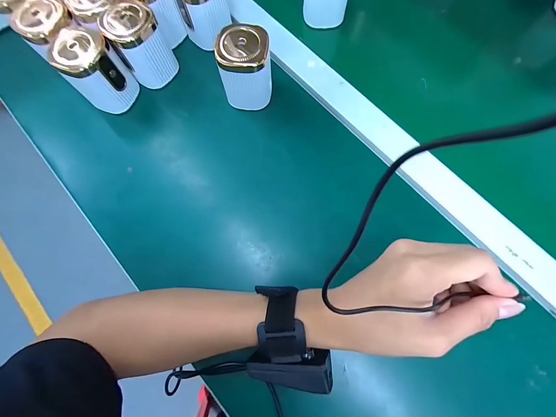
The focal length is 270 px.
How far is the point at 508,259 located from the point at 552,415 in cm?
14.1

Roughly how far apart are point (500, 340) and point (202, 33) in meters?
0.483

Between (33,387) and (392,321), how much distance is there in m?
0.235

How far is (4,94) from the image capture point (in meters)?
0.364

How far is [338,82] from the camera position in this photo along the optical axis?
341 mm

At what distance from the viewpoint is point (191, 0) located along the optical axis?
306 millimetres

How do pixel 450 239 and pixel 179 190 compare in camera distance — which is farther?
pixel 179 190

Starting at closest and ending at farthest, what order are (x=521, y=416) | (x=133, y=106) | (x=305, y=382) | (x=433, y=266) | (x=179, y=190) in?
(x=433, y=266) < (x=305, y=382) < (x=521, y=416) < (x=133, y=106) < (x=179, y=190)

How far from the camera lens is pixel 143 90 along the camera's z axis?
1.159 feet

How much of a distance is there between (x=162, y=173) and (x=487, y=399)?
1.491 ft

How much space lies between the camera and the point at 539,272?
0.275 m

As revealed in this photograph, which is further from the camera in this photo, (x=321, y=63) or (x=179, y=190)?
(x=179, y=190)

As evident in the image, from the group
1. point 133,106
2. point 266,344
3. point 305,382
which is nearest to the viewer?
point 266,344

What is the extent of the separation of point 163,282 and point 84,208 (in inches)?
5.02

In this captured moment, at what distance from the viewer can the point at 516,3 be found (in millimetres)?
404

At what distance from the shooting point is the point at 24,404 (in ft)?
0.542

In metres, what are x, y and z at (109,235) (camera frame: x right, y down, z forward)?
(-0.199, 0.032, 0.319)

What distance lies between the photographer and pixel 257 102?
337mm

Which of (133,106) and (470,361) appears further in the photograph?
(133,106)

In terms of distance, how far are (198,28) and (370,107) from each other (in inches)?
9.31

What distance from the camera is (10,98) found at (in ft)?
1.203

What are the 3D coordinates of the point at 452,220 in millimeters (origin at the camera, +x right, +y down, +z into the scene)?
(186, 13, 289)

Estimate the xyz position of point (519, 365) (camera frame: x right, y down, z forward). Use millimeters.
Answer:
(232, 151, 260)
